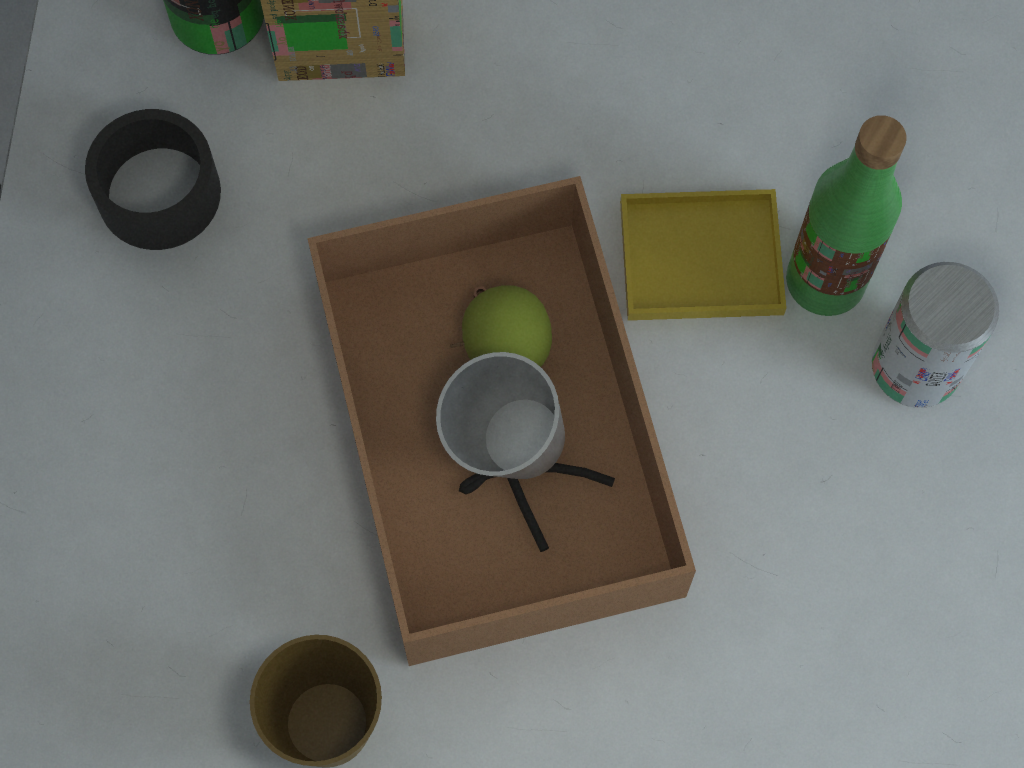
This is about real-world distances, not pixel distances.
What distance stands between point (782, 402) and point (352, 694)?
0.374 m

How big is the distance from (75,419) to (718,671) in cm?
49.5

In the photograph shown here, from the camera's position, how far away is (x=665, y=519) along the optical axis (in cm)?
134.7

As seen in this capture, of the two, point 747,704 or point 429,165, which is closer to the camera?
point 747,704

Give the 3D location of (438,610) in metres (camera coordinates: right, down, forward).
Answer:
(-0.051, 0.158, 1.365)

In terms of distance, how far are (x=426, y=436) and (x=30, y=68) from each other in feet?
1.420

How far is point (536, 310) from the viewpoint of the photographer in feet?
4.517

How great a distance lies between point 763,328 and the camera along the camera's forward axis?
4.726 ft

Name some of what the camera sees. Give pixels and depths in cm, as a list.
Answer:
- bottle (848, 222): 130.4 cm
- tray (702, 255): 145.7 cm

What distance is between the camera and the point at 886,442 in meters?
1.411

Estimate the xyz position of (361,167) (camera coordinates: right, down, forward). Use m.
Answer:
(-0.114, -0.165, 1.484)

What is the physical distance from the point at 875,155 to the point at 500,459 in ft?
1.137

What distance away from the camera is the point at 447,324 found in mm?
1438

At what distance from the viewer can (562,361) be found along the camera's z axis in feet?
4.685

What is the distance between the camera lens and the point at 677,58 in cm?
151.7

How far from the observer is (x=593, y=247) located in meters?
1.382

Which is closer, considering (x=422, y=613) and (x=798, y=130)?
(x=422, y=613)

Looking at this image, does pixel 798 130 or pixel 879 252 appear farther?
pixel 798 130
